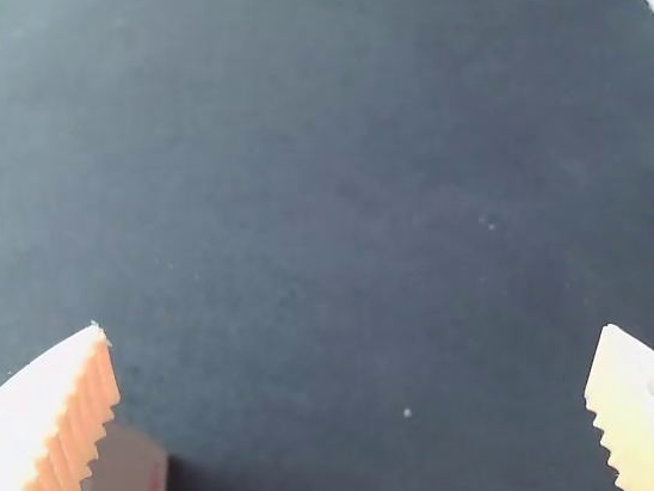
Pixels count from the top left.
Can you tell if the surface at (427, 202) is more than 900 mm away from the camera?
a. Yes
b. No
b
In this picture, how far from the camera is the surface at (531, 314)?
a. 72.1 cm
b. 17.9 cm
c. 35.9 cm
c
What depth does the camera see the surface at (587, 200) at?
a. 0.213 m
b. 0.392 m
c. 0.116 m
b
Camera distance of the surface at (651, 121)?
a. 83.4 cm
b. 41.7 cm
b
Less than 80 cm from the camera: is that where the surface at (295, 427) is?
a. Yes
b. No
a
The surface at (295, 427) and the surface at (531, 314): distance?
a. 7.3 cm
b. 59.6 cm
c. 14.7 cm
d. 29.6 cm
c
